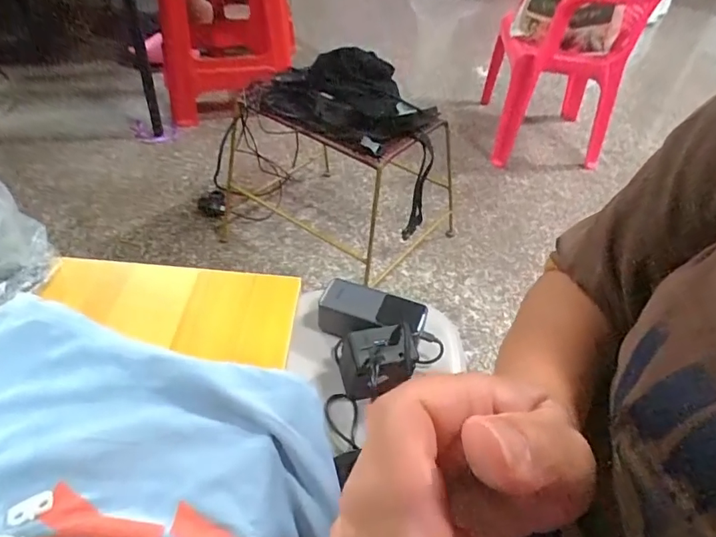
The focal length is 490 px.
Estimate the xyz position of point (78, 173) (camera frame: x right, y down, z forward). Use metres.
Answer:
(-0.757, -0.257, 1.337)

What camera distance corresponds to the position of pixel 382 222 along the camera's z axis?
1.26 meters

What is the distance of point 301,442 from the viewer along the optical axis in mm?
279

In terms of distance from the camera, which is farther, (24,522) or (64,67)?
(64,67)

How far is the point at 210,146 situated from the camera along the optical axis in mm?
1492

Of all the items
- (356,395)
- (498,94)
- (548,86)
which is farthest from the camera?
(548,86)

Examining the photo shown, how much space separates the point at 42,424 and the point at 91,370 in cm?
3.4

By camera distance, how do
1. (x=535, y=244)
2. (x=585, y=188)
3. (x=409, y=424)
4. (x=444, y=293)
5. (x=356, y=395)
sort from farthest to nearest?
1. (x=585, y=188)
2. (x=535, y=244)
3. (x=444, y=293)
4. (x=356, y=395)
5. (x=409, y=424)

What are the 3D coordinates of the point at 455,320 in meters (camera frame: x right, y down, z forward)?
(0.212, 0.111, 1.045)

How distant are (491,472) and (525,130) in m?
1.79

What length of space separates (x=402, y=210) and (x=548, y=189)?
20.38 inches

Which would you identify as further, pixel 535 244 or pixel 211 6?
pixel 211 6

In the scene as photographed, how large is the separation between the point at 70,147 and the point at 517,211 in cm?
136.2

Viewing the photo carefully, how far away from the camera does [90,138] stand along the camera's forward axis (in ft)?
5.00

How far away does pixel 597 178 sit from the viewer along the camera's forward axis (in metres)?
1.60

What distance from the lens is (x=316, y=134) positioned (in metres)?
0.91

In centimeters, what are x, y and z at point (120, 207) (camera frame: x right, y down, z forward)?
(-61.1, -15.7, 126.9)

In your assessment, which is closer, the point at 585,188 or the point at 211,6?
the point at 585,188

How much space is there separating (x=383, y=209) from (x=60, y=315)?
1077mm

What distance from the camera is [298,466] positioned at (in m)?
0.27

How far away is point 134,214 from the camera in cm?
125.4

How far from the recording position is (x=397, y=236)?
121.3 cm

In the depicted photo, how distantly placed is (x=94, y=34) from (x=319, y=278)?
1.52m
